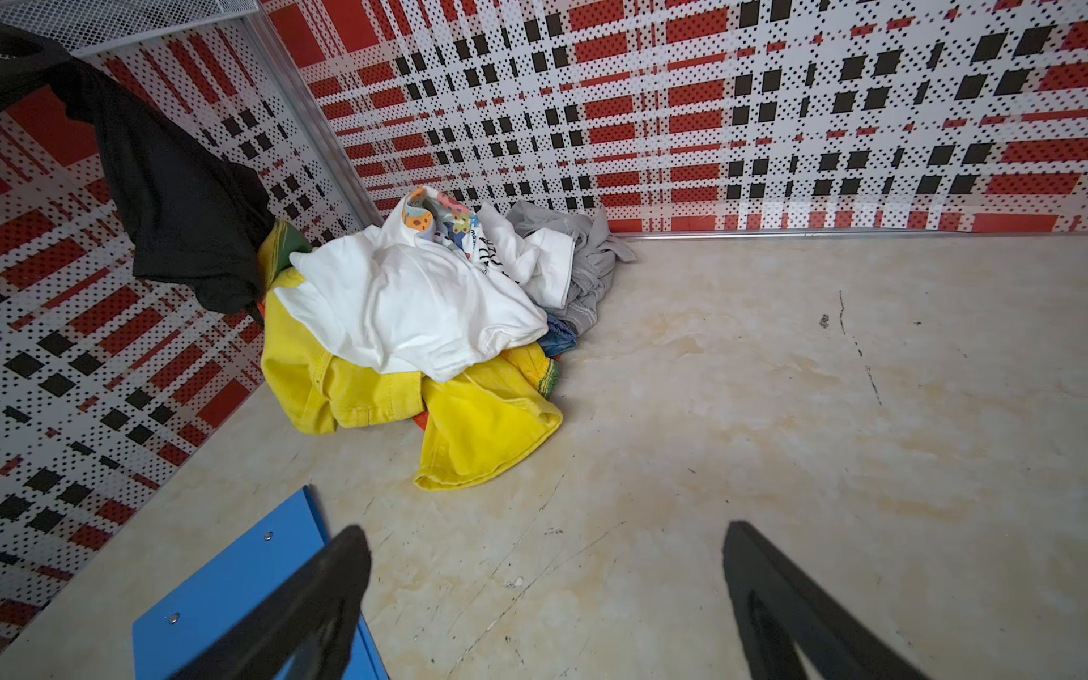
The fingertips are 23.3 cm off the work surface.
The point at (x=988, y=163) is 5.4 cm above the work surface.
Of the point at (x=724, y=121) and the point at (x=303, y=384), the point at (x=724, y=121) is higher.
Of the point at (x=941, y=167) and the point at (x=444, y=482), the point at (x=941, y=167) is higher.
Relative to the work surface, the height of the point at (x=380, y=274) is 16.5 cm.
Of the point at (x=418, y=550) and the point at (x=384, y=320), the point at (x=384, y=320) is higher.
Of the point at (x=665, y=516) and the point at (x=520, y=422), the point at (x=520, y=422) is higher.
